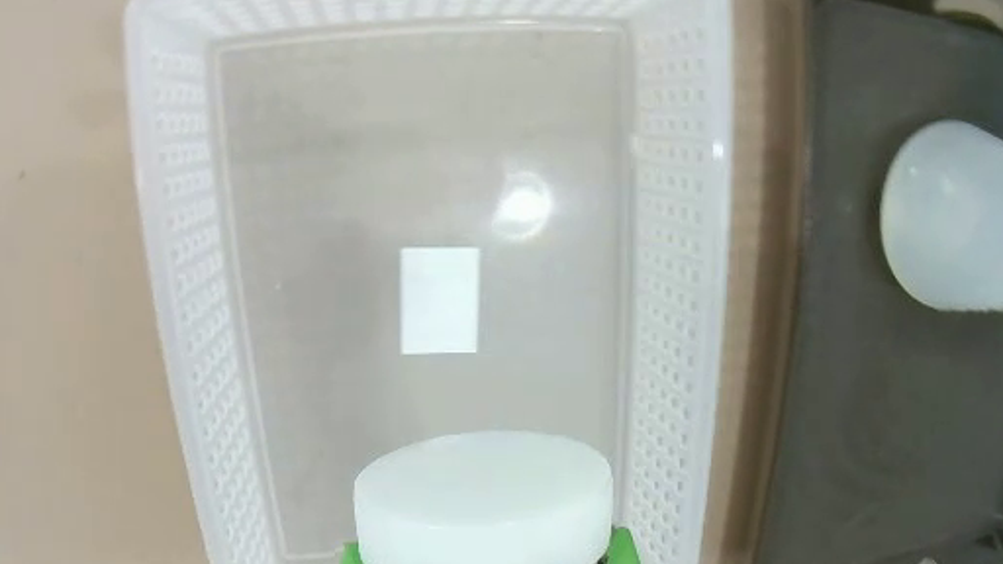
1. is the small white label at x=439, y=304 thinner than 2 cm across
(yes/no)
No.
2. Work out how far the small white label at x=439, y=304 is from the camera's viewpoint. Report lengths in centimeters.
32.3
